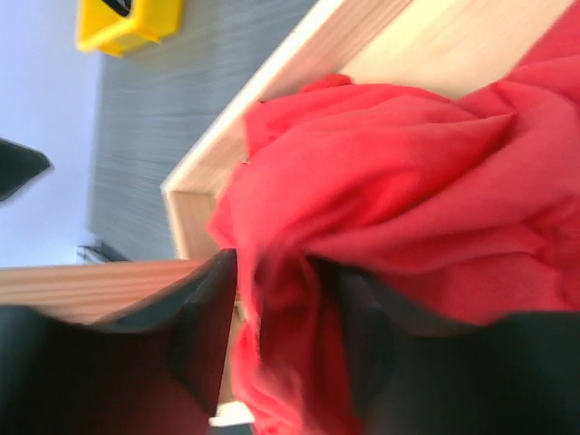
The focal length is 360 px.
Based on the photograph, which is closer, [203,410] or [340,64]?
[203,410]

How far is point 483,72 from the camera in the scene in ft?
0.663

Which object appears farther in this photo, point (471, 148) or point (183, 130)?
point (183, 130)

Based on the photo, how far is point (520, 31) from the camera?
18.9 centimetres

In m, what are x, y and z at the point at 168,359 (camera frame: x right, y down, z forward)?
(-0.025, 0.029, 0.071)

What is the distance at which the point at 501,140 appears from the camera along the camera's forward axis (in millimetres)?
150

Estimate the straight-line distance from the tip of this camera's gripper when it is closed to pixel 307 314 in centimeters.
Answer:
2.6

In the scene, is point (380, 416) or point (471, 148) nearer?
point (380, 416)

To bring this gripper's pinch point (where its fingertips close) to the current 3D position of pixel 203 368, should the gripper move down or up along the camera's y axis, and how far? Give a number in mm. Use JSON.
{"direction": "down", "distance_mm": 24}

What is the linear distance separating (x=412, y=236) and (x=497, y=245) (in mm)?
45

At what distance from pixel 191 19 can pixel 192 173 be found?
234 mm

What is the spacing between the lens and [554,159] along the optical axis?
0.444ft

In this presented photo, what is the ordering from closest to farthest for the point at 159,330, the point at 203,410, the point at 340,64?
the point at 159,330
the point at 203,410
the point at 340,64

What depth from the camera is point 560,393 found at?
0.030 m

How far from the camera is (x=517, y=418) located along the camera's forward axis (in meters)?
0.036

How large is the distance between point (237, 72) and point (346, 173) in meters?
0.289

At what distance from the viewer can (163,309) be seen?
8.4 cm

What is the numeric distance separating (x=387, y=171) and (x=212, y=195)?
28.5 centimetres

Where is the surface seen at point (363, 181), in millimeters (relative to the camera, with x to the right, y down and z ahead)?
(27, -13, 133)

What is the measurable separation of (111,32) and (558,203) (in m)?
0.527

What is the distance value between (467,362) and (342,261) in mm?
87

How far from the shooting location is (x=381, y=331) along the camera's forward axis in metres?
0.075

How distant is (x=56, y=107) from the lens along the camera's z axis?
0.658m

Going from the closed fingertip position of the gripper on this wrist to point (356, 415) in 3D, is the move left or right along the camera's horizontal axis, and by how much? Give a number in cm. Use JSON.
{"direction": "right", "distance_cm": 2.2}

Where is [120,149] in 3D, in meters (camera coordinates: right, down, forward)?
(-0.295, -0.118, 0.611)

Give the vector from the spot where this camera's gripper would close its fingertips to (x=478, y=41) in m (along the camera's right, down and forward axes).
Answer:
(0.112, -0.120, 0.054)

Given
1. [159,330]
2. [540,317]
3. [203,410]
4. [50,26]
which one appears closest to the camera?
[540,317]
